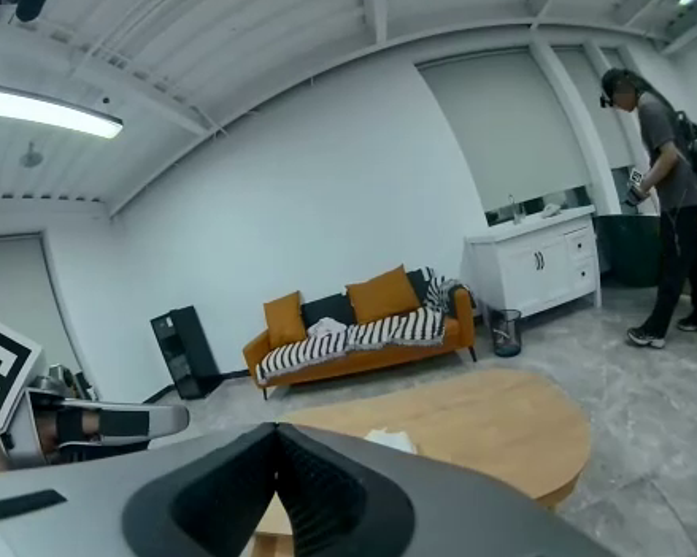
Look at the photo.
Operator: Is the surface at (154,113) nearer to the point the photo was taken from than the surface at (464,432)? Return JSON.
Robot: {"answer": false}
Operator: What's the distance from my viewpoint to the surface at (256,262)? Use meters. Return JSON.
Robot: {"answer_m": 2.31}
Operator: Measure how far the surface at (154,113) and the table at (477,429) are from each other. Use meters. Return JSON.
Robot: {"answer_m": 3.03}
Operator: What distance separates the table at (477,429) from the camera? Use meters. Return JSON.
Robot: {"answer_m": 0.55}
Operator: From the camera, how far is the surface at (365,380)? Use meters. Return JSON.
Robot: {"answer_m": 1.84}
Operator: What's the depth of the surface at (488,261) in this frame? Use meters. Return JSON.
Robot: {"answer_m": 1.85}
Operator: the camera and the surface at (343,407) less than 0.46 metres apart? Return JSON.
Robot: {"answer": false}
Operator: Please tell me the depth of the surface at (354,380) as seen from the camera. Use meters. Return JSON.
Robot: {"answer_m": 1.89}
